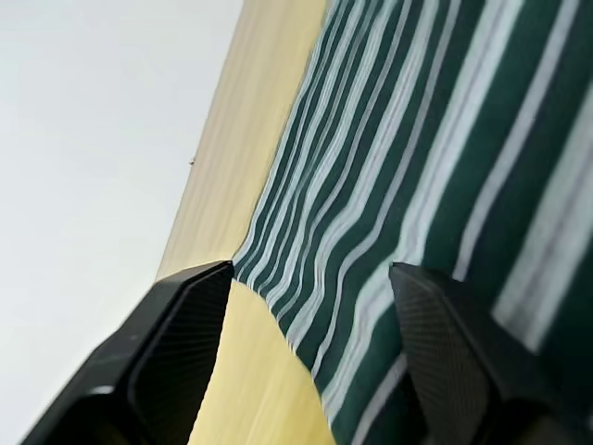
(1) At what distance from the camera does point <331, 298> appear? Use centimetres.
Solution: The depth is 13.8 cm.
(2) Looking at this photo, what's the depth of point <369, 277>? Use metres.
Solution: Depth: 0.121 m.
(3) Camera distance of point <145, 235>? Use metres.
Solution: Approximately 0.697 m.
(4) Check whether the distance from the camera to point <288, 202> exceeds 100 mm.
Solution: Yes
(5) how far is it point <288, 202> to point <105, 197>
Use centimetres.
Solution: Estimated: 61.4 cm.
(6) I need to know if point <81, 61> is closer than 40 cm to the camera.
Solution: No
